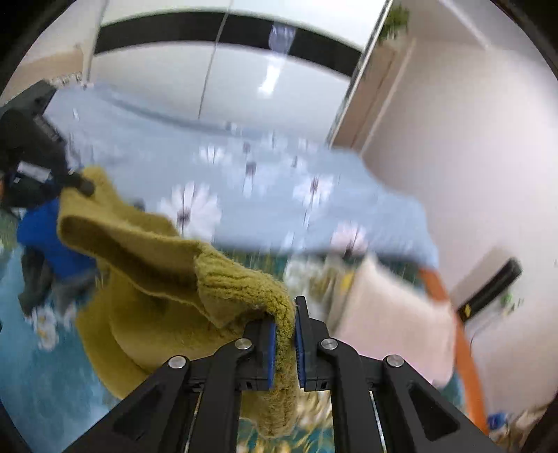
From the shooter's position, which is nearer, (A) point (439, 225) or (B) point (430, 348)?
(B) point (430, 348)

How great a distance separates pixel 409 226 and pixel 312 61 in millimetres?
1210

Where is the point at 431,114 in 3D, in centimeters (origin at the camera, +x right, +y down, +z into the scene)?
(139.0, -121.8, 136.5)

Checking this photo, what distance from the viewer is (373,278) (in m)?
0.39

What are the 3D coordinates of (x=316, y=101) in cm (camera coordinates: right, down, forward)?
(22.0, -93.4, 117.2)

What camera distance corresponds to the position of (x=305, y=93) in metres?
1.13

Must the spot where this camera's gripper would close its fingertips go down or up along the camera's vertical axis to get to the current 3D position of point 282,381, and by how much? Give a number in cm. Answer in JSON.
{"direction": "down", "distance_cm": 3.7}

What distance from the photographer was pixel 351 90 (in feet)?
3.60

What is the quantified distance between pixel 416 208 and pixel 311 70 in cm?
105.8

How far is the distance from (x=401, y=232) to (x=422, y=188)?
141.7 cm

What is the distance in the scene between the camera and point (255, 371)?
0.229 feet

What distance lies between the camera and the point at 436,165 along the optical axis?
143.1 cm

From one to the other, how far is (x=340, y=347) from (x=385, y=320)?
335 mm

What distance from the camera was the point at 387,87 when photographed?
1.68 metres

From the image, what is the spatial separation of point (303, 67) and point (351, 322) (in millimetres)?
1408

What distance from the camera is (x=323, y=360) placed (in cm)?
7.3

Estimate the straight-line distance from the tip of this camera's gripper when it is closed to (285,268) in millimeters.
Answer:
380

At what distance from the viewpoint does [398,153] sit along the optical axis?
182.7cm

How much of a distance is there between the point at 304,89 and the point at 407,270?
1.21 meters

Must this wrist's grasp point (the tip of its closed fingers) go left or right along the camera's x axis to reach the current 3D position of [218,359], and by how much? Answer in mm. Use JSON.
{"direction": "left", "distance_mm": 25}

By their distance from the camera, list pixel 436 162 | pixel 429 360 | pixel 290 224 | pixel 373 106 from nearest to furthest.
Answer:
pixel 429 360, pixel 290 224, pixel 436 162, pixel 373 106

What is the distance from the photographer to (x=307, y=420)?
272 mm

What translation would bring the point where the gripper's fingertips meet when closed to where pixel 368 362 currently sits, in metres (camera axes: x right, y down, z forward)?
(0.032, 0.009, -0.061)

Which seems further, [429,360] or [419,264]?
[419,264]

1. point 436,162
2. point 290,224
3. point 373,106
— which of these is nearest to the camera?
point 290,224

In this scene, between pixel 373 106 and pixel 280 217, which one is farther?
pixel 373 106

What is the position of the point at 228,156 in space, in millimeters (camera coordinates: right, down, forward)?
(-182, -294, 666)
